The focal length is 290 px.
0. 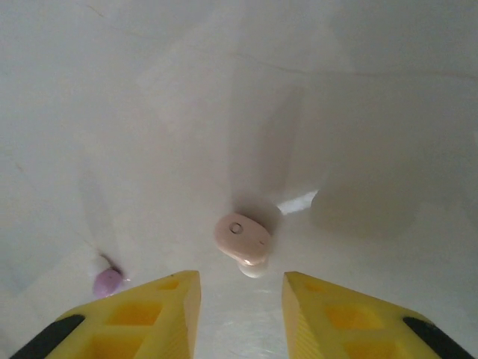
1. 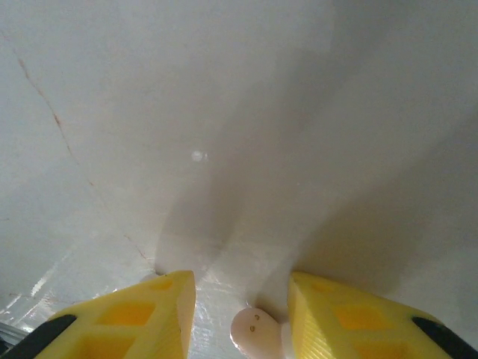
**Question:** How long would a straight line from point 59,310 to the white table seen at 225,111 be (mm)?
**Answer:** 200

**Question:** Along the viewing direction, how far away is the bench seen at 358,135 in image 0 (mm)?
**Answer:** 79

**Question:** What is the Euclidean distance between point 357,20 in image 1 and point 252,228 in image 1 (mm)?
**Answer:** 55

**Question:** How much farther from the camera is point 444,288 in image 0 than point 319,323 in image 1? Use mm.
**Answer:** 28

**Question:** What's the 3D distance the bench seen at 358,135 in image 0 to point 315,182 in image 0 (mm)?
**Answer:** 20

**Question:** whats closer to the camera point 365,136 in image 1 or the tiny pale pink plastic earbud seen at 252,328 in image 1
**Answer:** point 365,136 in image 1

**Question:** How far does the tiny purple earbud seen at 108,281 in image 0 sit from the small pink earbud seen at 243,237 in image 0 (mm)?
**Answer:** 103

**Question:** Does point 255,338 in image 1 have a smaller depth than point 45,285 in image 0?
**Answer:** yes

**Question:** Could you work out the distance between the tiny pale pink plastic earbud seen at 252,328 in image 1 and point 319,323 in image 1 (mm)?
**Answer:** 41

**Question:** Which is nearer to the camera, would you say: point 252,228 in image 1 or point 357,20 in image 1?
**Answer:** point 357,20 in image 1

